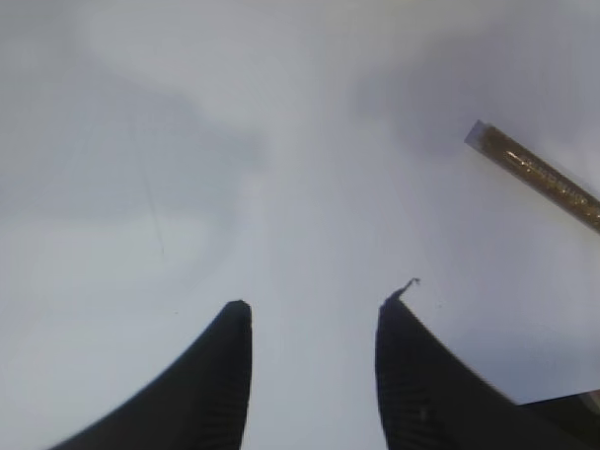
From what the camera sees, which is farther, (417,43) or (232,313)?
(417,43)

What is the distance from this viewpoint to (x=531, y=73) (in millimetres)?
265

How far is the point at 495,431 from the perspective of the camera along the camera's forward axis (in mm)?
68

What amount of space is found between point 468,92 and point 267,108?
11.0 centimetres

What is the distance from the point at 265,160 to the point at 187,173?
4.2 centimetres

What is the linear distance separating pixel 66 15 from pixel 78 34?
0.41 inches

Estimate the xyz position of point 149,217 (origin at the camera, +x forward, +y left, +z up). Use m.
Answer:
(0.260, 0.080, 0.004)

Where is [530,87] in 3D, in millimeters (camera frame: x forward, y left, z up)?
(266, -127, 76)

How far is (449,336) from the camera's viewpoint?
0.282m

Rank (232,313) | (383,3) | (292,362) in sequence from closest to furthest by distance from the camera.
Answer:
(232,313) → (383,3) → (292,362)

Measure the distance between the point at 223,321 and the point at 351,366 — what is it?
0.190 m

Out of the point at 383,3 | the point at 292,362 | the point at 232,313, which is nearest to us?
the point at 232,313

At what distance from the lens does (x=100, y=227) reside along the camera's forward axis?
25.9 centimetres

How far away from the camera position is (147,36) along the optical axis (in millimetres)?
248

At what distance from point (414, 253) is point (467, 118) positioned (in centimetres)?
8.0

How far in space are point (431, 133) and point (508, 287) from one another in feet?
0.327

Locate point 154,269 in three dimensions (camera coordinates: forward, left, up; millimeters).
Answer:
(264, 78, -24)

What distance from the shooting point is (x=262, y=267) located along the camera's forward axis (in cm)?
26.8

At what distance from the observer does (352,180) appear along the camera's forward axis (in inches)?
10.46

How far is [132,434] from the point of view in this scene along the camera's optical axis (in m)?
0.068

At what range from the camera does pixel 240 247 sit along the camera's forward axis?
266 mm

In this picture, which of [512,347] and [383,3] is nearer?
[383,3]
